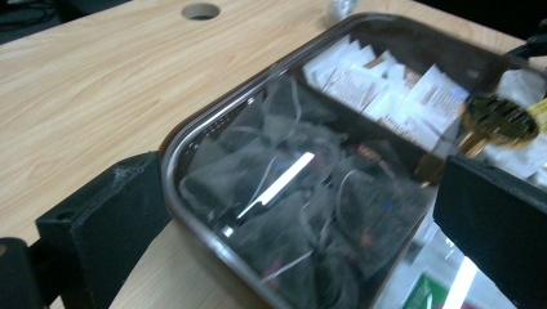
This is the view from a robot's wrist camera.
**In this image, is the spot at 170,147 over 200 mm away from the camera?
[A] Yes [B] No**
B

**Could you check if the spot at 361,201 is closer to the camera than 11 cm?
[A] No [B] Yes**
A

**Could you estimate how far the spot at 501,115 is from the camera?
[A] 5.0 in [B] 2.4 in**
A

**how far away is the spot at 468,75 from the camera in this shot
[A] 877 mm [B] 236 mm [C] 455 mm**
B

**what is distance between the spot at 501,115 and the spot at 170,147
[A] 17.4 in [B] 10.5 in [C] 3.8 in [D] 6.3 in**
D

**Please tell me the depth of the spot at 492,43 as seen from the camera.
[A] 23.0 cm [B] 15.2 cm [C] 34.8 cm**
C

